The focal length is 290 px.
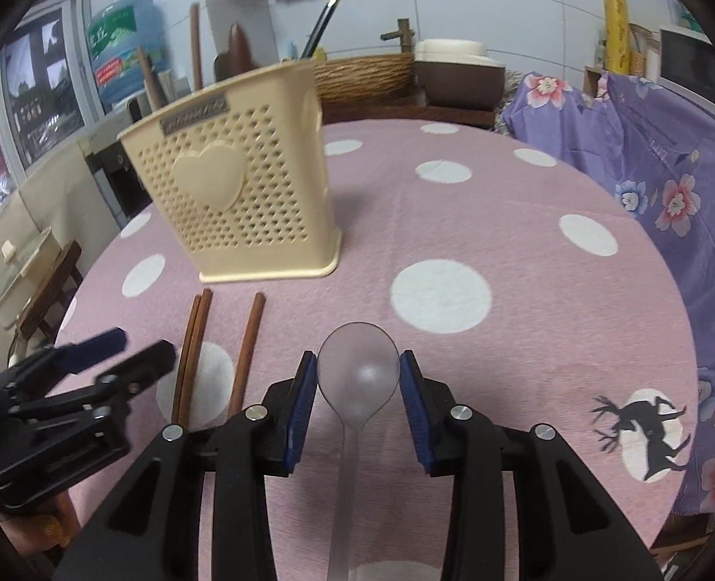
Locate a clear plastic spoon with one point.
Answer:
(357, 376)

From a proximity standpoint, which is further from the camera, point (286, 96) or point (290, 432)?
point (286, 96)

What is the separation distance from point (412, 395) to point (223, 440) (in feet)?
0.211

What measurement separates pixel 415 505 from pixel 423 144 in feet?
1.458

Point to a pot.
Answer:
[26, 274]

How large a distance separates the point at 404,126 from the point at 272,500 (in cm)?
57.0

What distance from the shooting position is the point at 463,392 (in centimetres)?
14.5

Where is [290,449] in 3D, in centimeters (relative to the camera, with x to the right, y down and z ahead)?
(-1.9, 4.4, 6.9)

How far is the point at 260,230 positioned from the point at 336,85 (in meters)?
0.674

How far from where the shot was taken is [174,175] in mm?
154

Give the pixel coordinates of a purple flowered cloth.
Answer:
(637, 139)

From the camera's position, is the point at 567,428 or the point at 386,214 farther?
the point at 386,214

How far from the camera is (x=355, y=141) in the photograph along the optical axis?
43.5cm

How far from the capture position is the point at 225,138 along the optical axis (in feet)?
0.452

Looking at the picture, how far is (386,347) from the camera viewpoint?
0.123 metres

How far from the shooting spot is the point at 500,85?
499 mm

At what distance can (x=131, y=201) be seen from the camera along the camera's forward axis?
0.795 metres

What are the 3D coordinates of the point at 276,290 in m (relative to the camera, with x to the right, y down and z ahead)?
(-0.064, 0.000, 0.219)

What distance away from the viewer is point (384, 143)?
414 mm

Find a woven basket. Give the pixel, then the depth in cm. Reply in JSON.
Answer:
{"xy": [362, 78], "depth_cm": 60.7}

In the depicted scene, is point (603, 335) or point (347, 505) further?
point (603, 335)
